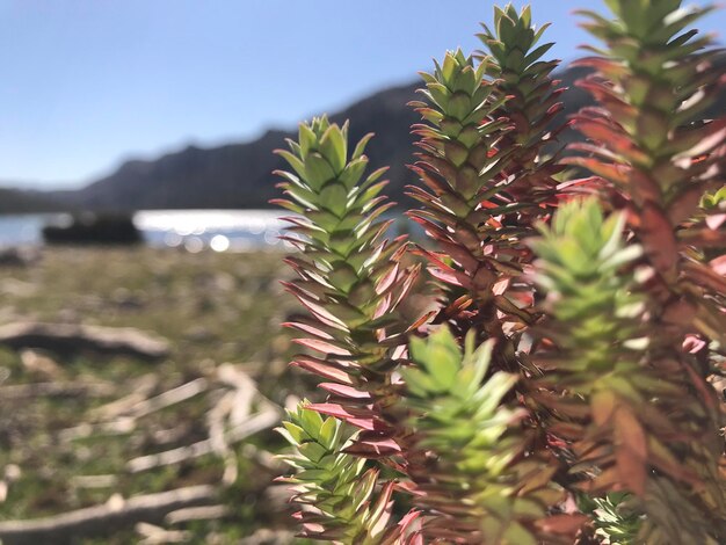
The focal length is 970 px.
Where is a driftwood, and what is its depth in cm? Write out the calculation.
Pixel: (204, 444)
Edge pixels: (129, 471), (278, 416)
Apparent size = √((278 - 129)² + (471 - 416)²) = 159 px
Physical size ≈ 42.0 cm
Distance from the camera = focal length · physical size / apparent size = 970 · 42.0 / 159 = 256.2 cm
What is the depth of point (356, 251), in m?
1.152
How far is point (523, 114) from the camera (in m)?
1.194
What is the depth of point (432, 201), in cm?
117.7
